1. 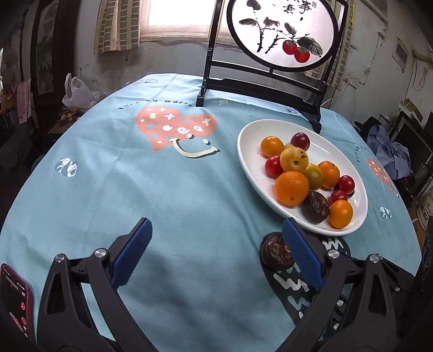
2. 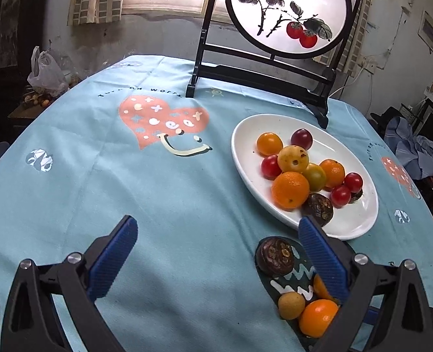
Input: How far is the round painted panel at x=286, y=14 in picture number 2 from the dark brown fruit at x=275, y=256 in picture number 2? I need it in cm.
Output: 47.4
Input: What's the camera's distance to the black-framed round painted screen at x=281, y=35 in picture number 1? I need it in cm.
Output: 29.7
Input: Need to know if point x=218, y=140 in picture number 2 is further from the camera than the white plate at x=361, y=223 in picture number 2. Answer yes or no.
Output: Yes.
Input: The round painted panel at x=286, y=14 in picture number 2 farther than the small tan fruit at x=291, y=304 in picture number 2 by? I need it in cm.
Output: 18.2
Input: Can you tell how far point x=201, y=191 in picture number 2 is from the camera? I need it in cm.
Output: 23.2
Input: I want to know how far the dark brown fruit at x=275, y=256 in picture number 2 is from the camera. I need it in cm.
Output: 17.1
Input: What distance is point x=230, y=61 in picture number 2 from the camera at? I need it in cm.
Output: 95.5
